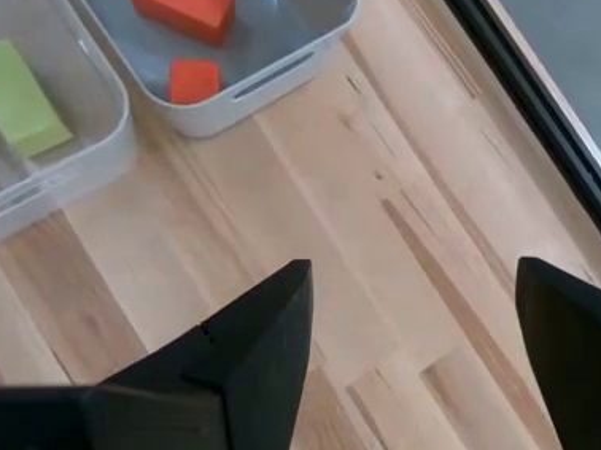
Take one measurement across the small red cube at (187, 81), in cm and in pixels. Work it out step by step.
Real span ≈ 3.3 cm
Opposite edges: (169, 81), (221, 81)
Span in pixels = 221 - 169 = 52 px
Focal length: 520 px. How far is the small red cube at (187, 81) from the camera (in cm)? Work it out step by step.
Depth = focal length * real span / span in pixels = 520 * 3.3 / 52 = 33.0 cm
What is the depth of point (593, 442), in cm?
7.7
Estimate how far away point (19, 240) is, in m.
0.314
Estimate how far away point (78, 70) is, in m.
0.345
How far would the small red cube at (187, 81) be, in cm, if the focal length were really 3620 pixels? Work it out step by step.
Depth = focal length * real span / span in pixels = 3620 * 3.3 / 52 = 229.7 cm
